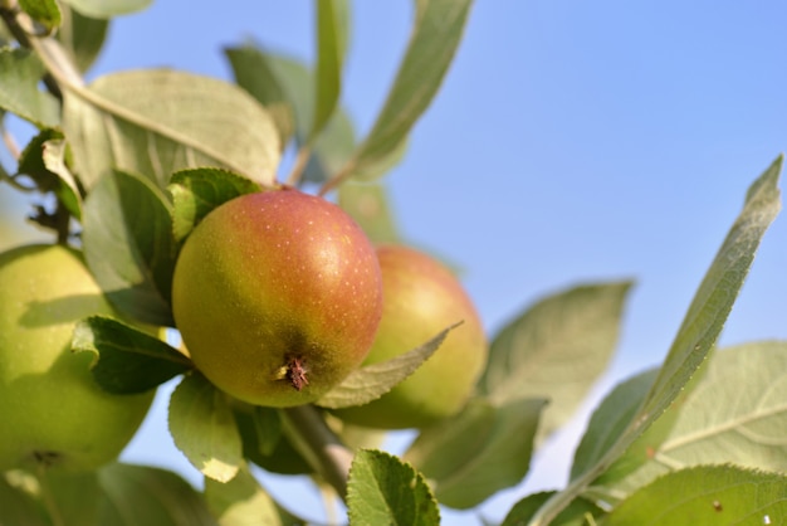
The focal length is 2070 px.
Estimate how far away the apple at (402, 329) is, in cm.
70.3
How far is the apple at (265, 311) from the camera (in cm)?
61.9
